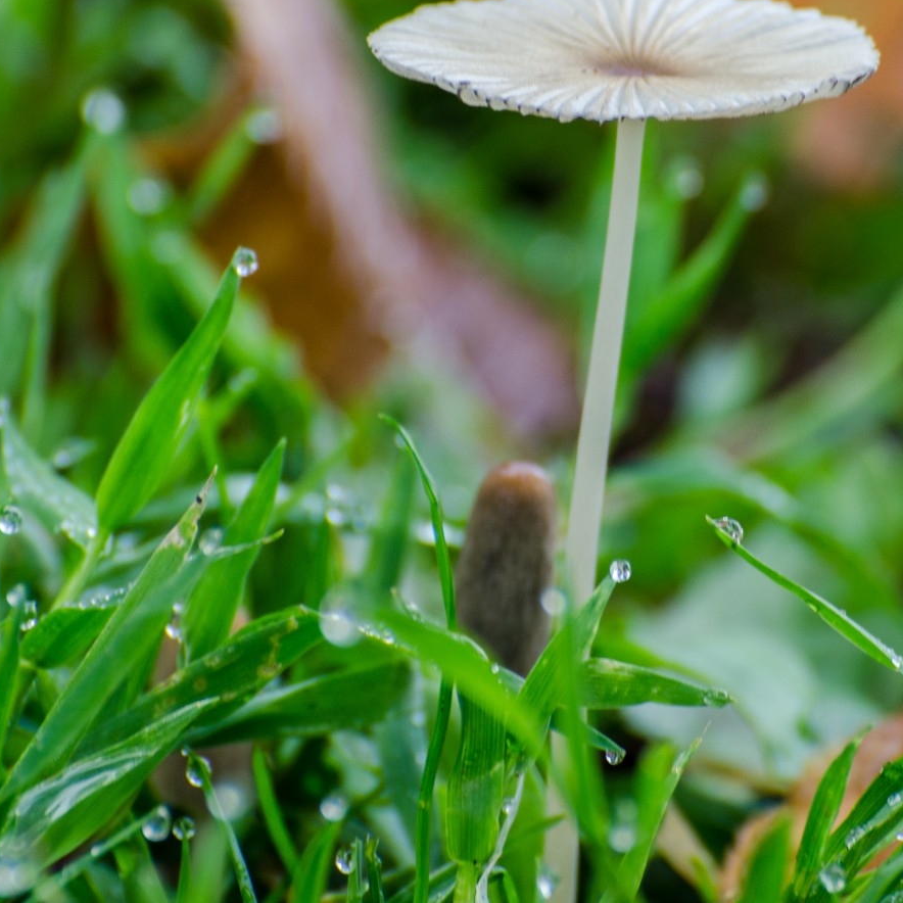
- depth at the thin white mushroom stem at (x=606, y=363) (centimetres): 13.8
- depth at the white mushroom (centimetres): 12.7
